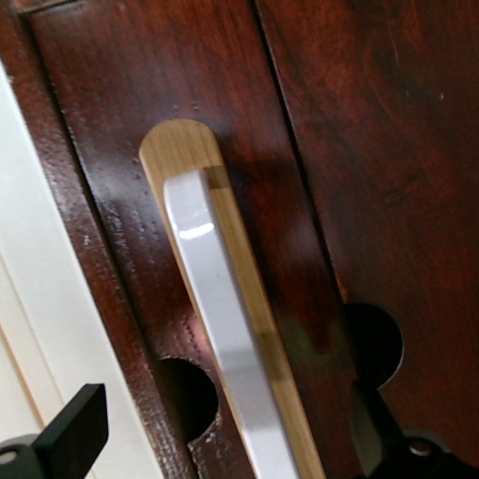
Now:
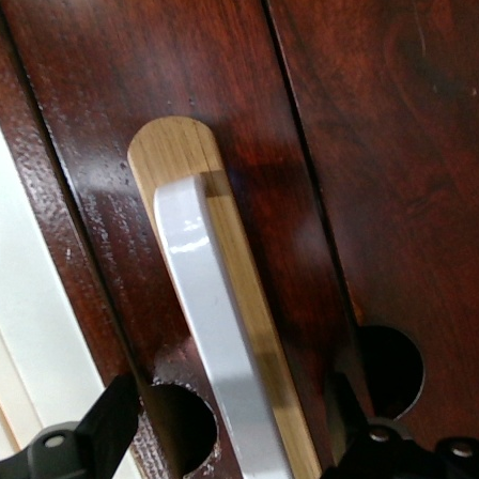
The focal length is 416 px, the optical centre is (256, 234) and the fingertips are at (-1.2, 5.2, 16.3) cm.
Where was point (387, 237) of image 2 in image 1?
[368, 224]
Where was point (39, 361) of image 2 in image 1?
[58, 337]
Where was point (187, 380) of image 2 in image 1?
[191, 354]
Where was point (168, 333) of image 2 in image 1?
[174, 311]
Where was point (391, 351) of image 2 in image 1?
[374, 326]
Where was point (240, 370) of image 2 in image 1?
[241, 346]
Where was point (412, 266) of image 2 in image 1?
[390, 250]
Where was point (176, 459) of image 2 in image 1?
[181, 427]
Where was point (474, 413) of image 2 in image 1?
[448, 382]
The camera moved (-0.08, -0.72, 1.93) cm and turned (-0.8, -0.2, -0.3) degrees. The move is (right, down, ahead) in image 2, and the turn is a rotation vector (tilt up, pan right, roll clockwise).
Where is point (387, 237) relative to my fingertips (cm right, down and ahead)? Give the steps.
Match in image 1: (368, 224)
Lens distortion: small
With the camera's turn undone = (368, 224) rotated by (0.8, 0.2, 0.3) degrees = (370, 219)
Disparity in y = 219 - 237 = -18 px
Pixels from centre = 219 - 234 = -15 px
Depth = (focal length × move down - pixels from centre × move ahead) / disparity = (416 × (-0.72) - (-15) × 1.93) / (-18) = (-299.52 - (-28.95)) / (-18) = -270.57 / (-18) = 15.0 cm
Right of the camera = (x - centre x) × depth / focal length = (387 - 256) × 15.0 / 416 = 4.7 cm
Down from the camera = (y - centre y) × depth / focal length = (237 - 234) × 15.0 / 416 = 0.1 cm
From the fingertips = (right, down, depth) - fingertips = (4.7, 0.1, 15.0) - (-1.2, 5.2, 16.3) = (5.9, -5.1, -1.3) cm
Between the fingers? no
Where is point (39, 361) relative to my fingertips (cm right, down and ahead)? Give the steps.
Match in image 1: (58, 337)
Lens distortion: small
With the camera's turn undone = (58, 337) rotated by (0.8, 0.2, 0.3) degrees = (60, 330)
Disparity in y = 330 - 361 = -31 px
Pixels from centre = 330 - 234 = 96 px
Depth = (focal length × move down - pixels from centre × move ahead) / disparity = (416 × (-0.72) - 96 × 1.93) / (-31) = (-299.52 - 185.28) / (-31) = -484.8 / (-31) = 15.6 cm
Right of the camera = (x - centre x) × depth / focal length = (39 - 256) × 15.6 / 416 = -8.1 cm
Down from the camera = (y - centre y) × depth / focal length = (361 - 234) × 15.6 / 416 = 4.8 cm
From the fingertips = (right, down, depth) - fingertips = (-8.1, 4.8, 15.6) - (-1.2, 5.2, 16.3) = (-6.9, -0.4, -0.7) cm
Between the fingers? no
